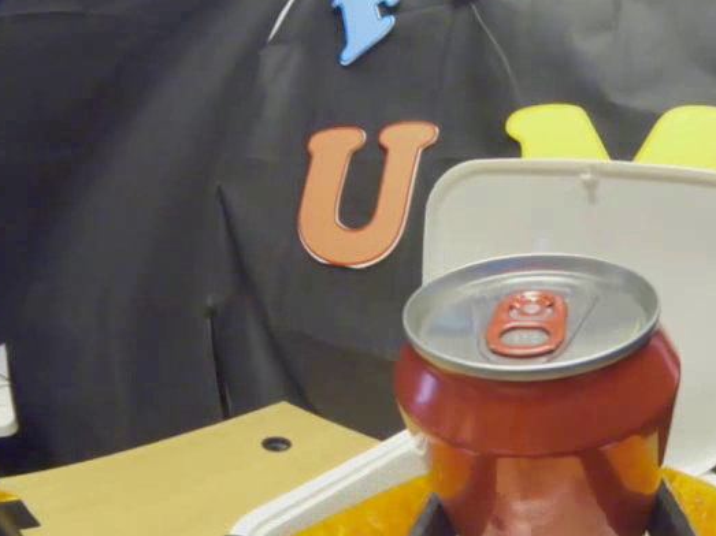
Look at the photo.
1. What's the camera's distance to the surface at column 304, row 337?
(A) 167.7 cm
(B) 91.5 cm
B
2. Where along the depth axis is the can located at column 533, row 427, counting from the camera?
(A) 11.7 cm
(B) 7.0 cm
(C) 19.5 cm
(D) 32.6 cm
B
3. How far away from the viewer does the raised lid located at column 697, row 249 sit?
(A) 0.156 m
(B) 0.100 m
A
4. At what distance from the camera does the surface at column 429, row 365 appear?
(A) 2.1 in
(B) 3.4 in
B
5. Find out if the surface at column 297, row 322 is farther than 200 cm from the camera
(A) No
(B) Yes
A
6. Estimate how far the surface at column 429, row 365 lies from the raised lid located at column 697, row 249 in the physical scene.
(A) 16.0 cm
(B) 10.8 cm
A
